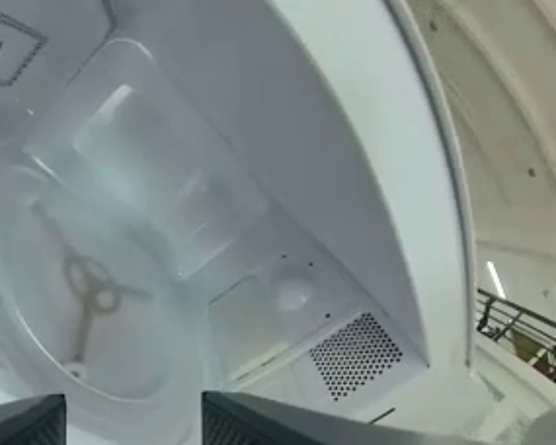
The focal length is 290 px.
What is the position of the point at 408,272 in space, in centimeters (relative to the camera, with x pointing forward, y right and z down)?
(14.7, 6.2, 2.2)

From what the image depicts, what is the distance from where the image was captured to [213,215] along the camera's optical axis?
1.227 feet

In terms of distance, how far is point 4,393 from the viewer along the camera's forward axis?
8.2 cm

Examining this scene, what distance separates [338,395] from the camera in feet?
0.661

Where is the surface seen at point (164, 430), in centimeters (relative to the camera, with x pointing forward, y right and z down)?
(17.5, -7.0, 15.4)

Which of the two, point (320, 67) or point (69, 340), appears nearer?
point (320, 67)

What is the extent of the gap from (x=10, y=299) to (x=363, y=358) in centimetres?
24.9

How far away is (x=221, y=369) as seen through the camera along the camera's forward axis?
0.252 m

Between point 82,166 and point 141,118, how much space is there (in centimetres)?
9.3

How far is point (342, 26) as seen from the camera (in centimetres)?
8.7

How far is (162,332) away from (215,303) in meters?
0.073

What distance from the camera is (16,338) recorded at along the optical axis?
11.1 cm

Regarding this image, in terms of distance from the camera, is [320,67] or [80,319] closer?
[320,67]

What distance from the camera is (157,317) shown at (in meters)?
0.270

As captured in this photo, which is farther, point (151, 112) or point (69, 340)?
point (151, 112)

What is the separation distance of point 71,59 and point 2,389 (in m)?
0.297

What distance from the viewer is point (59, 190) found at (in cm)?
26.8

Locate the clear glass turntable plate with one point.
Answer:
[36, 334]
